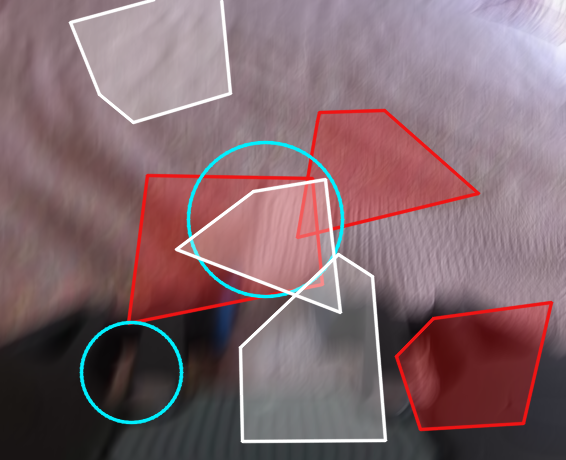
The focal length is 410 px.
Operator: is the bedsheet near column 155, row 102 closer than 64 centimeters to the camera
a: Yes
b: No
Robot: a
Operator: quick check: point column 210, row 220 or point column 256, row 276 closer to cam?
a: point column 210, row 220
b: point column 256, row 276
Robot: b
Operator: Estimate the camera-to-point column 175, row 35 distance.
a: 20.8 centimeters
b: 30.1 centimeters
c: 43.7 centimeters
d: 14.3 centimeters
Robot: c
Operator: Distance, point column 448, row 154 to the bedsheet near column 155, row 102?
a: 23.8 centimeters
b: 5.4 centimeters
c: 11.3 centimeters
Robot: a
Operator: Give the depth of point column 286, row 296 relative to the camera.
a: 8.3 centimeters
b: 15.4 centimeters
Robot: b
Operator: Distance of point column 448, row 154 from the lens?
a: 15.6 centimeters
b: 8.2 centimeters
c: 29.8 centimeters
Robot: c
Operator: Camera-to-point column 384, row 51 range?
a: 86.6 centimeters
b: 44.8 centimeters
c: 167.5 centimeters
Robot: b
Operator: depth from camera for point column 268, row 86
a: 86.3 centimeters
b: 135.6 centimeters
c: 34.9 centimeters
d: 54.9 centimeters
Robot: c
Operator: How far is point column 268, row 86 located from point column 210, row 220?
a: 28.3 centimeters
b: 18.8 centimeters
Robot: b
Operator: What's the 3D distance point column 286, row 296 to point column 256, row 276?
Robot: 1.4 centimeters
